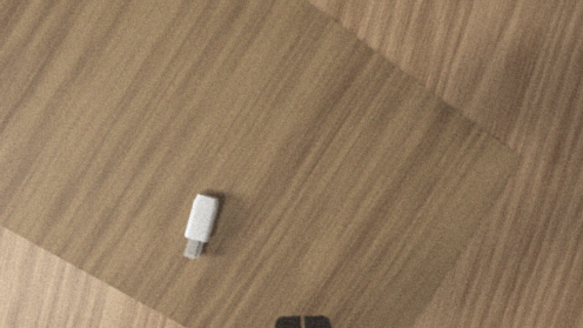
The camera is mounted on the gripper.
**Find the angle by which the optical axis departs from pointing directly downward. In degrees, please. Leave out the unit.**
6

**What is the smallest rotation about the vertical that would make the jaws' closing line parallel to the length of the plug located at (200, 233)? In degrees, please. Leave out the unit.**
72

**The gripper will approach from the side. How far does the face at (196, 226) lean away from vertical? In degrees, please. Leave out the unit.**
88

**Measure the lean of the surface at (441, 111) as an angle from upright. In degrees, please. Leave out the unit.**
90

